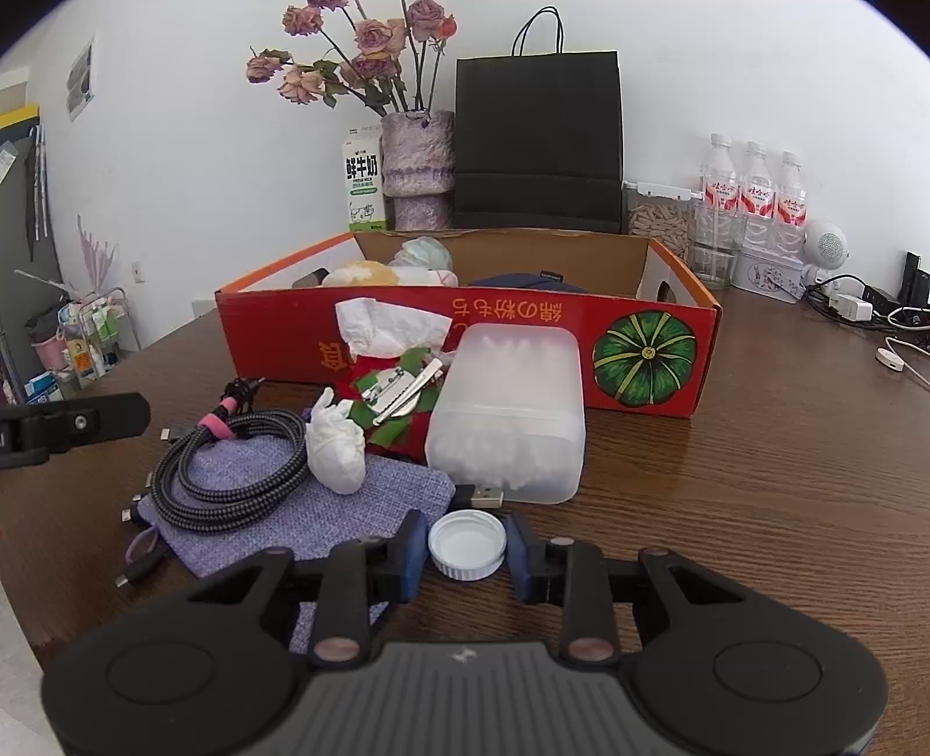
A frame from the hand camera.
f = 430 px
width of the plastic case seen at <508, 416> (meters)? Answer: roughly 0.06 meters
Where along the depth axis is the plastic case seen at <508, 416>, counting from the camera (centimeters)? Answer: roughly 17 centimeters
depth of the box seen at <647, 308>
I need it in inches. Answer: roughly 8 inches
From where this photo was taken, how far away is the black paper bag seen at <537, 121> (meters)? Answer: roughly 0.51 meters
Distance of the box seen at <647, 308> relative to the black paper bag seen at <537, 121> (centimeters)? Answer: roughly 48 centimeters
